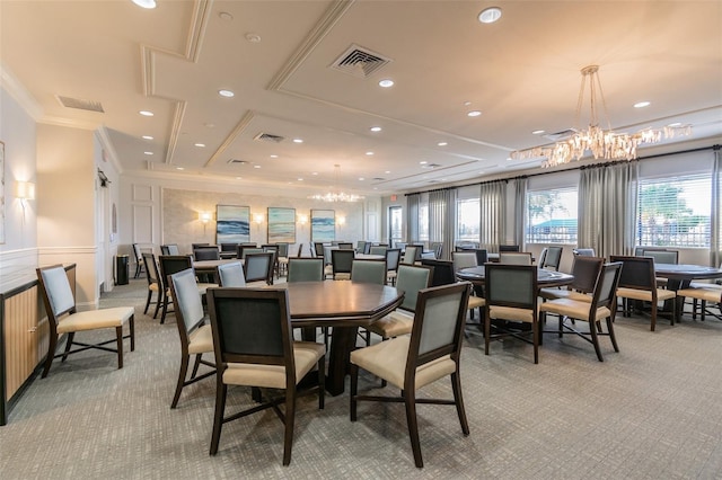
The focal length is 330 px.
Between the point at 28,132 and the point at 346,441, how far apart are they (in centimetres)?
546

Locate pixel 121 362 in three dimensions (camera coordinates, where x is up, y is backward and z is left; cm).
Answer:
(-113, -300, 220)

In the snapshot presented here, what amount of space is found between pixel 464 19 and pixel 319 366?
108 inches

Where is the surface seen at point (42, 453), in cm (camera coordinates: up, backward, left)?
(-122, -187, 182)

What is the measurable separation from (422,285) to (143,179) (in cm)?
892

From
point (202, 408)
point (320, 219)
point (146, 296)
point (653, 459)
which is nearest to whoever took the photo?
point (653, 459)

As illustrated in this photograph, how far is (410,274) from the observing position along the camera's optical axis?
123 inches

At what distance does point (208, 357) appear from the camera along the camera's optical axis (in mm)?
3283

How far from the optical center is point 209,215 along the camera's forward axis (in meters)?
9.79

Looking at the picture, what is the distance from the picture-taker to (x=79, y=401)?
7.99 feet

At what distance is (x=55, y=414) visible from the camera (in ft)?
7.43

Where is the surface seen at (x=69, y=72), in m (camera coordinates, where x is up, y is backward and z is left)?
(1.71, -3.33, 2.98)

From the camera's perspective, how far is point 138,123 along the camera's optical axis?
4867 millimetres

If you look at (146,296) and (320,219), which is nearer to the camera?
(146,296)

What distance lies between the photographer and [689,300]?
607cm

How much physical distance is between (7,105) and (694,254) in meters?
10.4

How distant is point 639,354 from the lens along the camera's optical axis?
132 inches

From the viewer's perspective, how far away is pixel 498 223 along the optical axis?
9.22m

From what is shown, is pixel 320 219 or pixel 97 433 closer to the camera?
pixel 97 433

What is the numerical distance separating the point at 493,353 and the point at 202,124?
5005 millimetres

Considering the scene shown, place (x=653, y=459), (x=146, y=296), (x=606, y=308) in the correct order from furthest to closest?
1. (x=146, y=296)
2. (x=606, y=308)
3. (x=653, y=459)

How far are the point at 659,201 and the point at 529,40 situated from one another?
584cm

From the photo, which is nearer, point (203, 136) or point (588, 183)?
point (203, 136)
